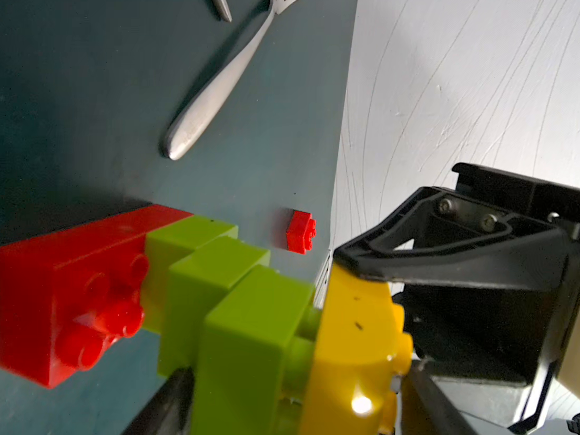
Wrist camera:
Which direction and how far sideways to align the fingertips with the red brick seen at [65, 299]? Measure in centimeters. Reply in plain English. Relative to the jaws, the side-to-side position of the red brick seen at [65, 299] is 5.9 centimeters to the left.
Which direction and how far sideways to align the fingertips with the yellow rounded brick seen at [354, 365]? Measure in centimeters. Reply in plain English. Relative to the jaws, the side-to-side position of the yellow rounded brick seen at [354, 365] is 1.1 centimeters to the right.
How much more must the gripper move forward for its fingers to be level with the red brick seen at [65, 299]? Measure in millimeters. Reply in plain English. To be level with the red brick seen at [65, 299], the gripper must still advance 5 millimeters.
